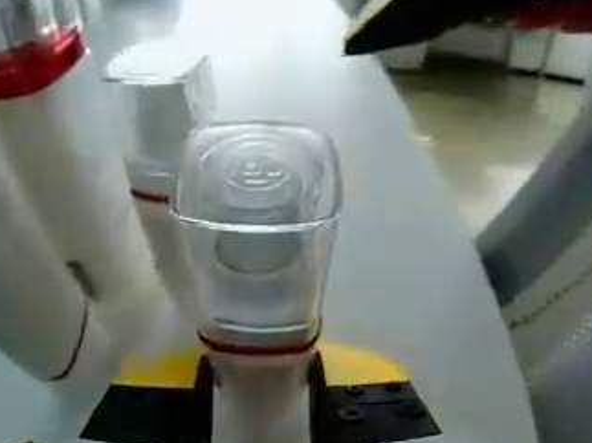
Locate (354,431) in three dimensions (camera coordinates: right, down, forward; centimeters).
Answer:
(1.3, 4.3, 7.2)

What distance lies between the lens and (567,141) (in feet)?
0.55

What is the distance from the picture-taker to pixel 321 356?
104 millimetres

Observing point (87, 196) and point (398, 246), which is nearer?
point (87, 196)

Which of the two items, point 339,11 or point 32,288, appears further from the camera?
point 339,11

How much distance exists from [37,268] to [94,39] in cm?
46.9

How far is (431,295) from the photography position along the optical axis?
0.616 feet

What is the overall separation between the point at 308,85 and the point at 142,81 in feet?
0.88

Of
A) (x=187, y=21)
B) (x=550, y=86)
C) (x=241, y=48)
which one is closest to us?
(x=241, y=48)

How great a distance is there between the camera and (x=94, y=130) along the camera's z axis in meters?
0.12

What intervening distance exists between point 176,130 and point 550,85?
3033 mm

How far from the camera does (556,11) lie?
129 mm

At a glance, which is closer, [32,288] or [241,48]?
[32,288]

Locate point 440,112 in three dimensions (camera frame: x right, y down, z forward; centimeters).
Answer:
(75.1, -53.4, 183.7)

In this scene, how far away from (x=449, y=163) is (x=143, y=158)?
1.63m

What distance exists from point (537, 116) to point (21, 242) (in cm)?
245.1

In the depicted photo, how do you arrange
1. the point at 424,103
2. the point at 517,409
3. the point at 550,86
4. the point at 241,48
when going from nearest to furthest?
the point at 517,409 → the point at 241,48 → the point at 424,103 → the point at 550,86

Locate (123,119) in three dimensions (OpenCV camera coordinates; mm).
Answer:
(-46, -27, 95)

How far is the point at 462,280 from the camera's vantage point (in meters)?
0.20

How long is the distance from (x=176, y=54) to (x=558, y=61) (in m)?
3.02

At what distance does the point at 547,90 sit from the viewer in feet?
7.15

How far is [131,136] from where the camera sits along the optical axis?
98mm

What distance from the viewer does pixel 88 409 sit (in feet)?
0.44
